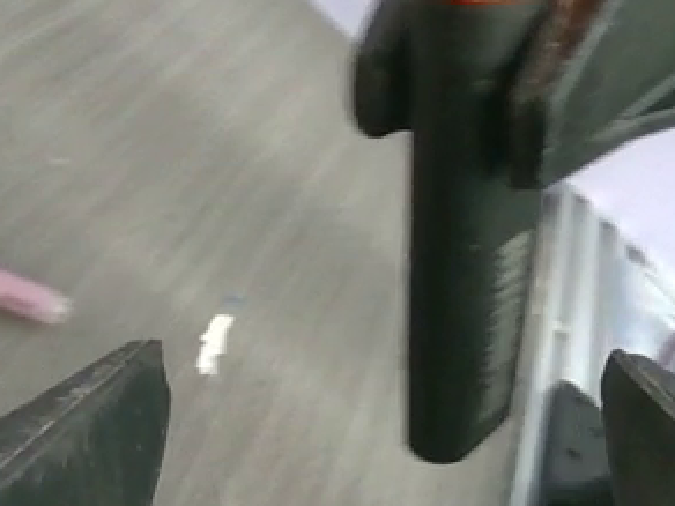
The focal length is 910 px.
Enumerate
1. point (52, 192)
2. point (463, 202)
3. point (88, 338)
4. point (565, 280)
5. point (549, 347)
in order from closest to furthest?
point (463, 202) < point (88, 338) < point (52, 192) < point (549, 347) < point (565, 280)

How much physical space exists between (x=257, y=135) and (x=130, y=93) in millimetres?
69

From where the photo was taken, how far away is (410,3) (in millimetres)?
116

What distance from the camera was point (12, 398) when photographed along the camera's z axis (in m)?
0.29

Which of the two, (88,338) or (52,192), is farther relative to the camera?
(52,192)

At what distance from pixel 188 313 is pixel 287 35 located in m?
0.23

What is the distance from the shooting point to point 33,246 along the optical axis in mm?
328

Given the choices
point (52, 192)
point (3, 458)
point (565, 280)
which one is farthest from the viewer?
point (565, 280)

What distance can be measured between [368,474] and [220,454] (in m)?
0.07

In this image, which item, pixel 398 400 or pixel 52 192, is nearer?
pixel 52 192

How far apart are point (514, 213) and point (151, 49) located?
0.34 metres

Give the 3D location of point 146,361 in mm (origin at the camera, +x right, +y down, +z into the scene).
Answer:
(-29, 16, 139)

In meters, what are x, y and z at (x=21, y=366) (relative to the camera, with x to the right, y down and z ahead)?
(-0.101, 0.036, 0.297)

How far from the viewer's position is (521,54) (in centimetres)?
11.2

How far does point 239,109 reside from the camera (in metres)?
0.45

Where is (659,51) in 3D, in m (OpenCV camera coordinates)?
(0.049, -0.031, 0.136)

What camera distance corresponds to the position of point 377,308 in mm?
432

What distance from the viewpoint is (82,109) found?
1.256 feet

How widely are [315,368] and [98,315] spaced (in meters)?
0.10

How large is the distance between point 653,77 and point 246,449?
23.5cm

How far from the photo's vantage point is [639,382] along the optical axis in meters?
0.13

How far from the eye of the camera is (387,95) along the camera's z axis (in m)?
0.12

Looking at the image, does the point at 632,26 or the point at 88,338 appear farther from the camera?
the point at 88,338
